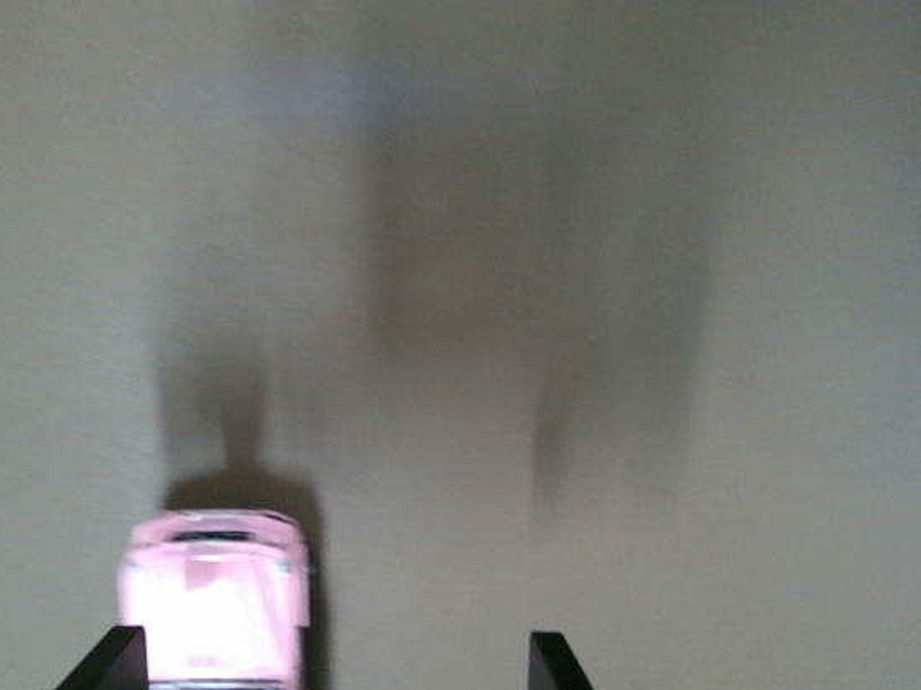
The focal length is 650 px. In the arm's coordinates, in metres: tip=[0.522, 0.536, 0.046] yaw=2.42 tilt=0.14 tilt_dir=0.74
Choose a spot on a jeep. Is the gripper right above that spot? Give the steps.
Jeep: pixel (218, 631)
Going straight down, the gripper lands at: (352, 561)
Gap right in the image ≈ -0.036 m
Gap up in the image ≈ -0.006 m
Image right, in the arm's axes = (cos(yaw), sin(yaw)) = (cos(2.42), sin(2.42)) = (-0.751, 0.661)
Image up, in the arm's axes = (-sin(yaw), cos(yaw)) = (-0.661, -0.751)
Move = gap right * image right + gap up * image up = -0.036 * (-0.751, 0.661) + (-0.006) * (-0.661, -0.751) = (0.031, -0.019) m
New position = tip + move = (0.522, 0.536) + (0.031, -0.019) = (0.553, 0.517) m
Length of the move = sqrt(0.031^2 + (-0.019)^2) = 0.036 m
Lined up (within 0.02 m)? 0.036 >= 0.02, so no
